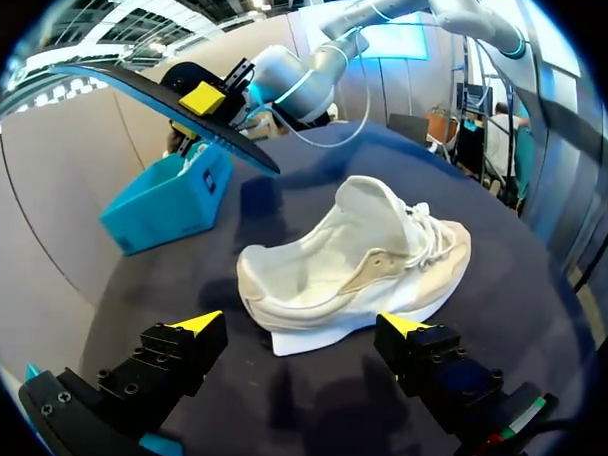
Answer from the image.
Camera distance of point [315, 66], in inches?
12.2 inches
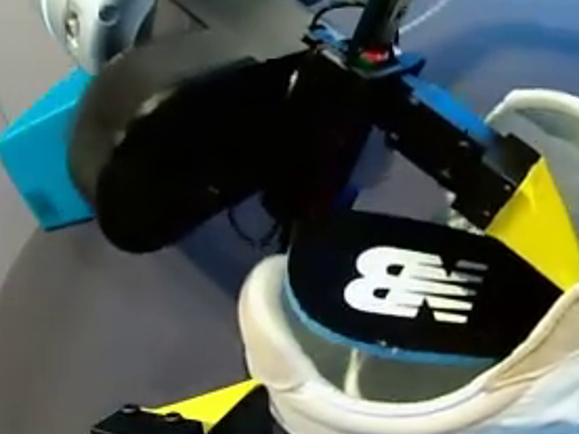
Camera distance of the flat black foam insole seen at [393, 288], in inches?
5.6 inches
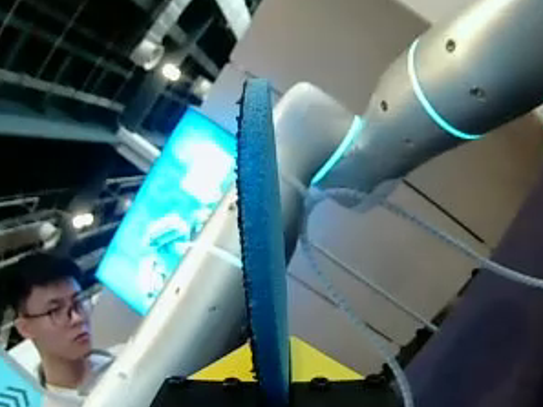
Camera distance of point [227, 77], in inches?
74.4 inches
